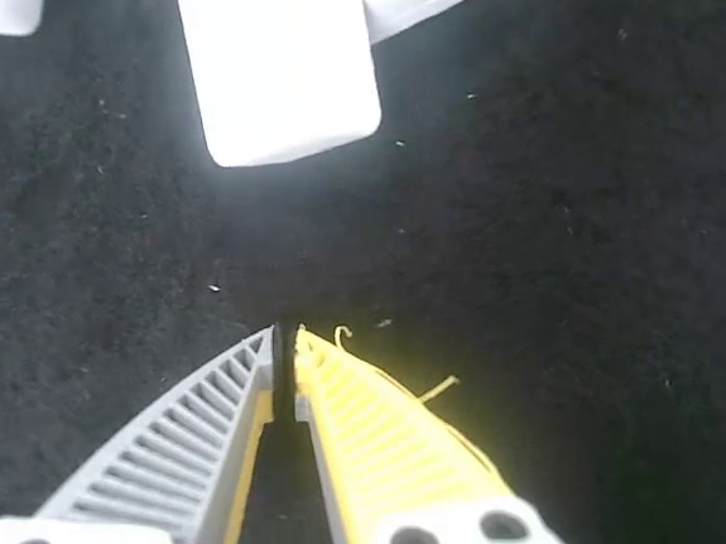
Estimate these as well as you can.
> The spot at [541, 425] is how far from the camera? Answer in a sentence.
The camera depth at the spot at [541, 425] is 13.5 centimetres.
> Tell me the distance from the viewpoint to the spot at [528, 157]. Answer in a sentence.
The distance between the camera and the spot at [528, 157] comes out to 13.6 centimetres.
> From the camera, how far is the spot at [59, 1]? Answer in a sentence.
The range from the camera to the spot at [59, 1] is 12.7 centimetres.
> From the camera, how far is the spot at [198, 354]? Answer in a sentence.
Along the camera's viewing axis, the spot at [198, 354] is 12.9 centimetres out.
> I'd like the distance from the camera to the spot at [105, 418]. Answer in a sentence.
The camera depth at the spot at [105, 418] is 12.7 centimetres.
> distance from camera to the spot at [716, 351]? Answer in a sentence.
The z-distance from the camera to the spot at [716, 351] is 13.8 centimetres.
